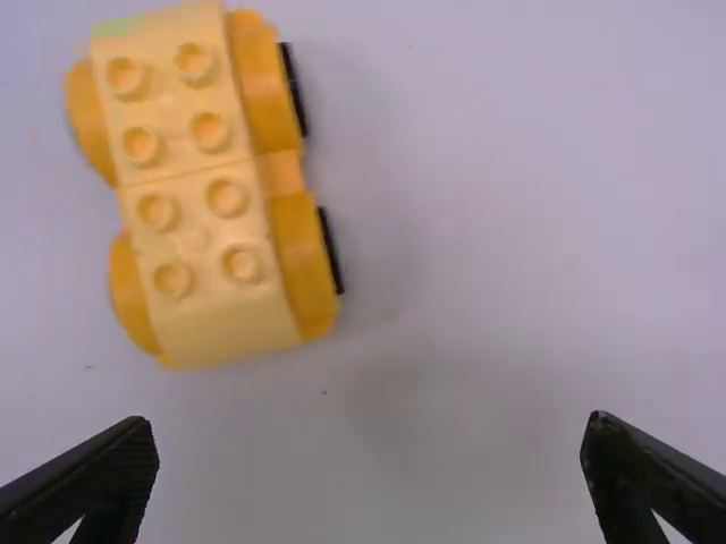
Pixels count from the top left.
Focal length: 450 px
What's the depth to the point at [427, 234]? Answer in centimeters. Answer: 14.5
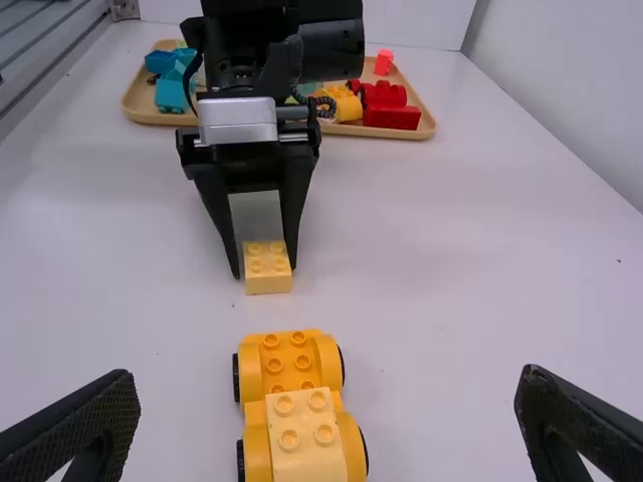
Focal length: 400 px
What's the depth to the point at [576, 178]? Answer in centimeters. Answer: 47.1
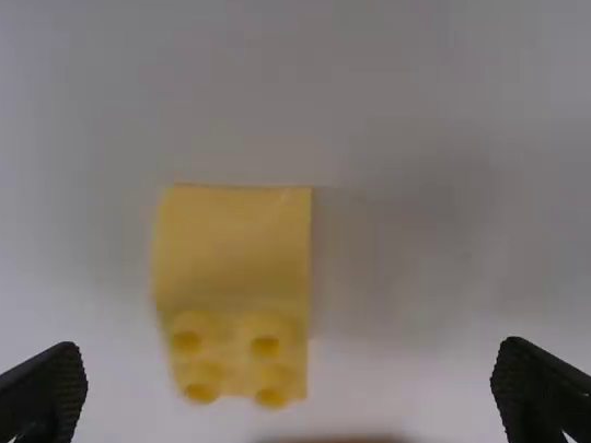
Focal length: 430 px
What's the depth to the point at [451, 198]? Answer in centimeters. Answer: 9.3
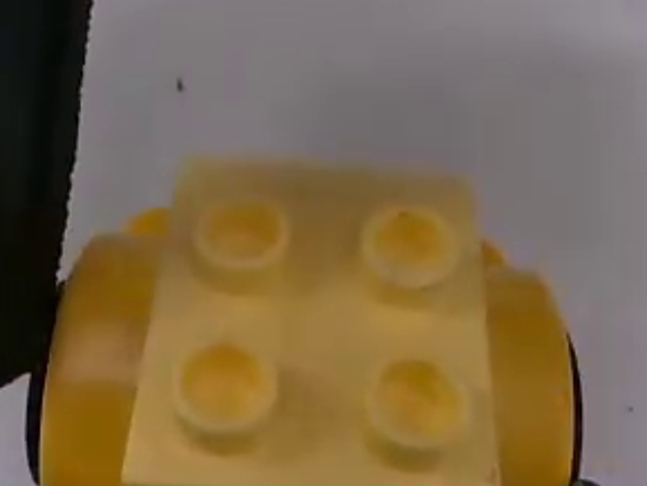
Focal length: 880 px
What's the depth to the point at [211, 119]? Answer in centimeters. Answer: 14.9
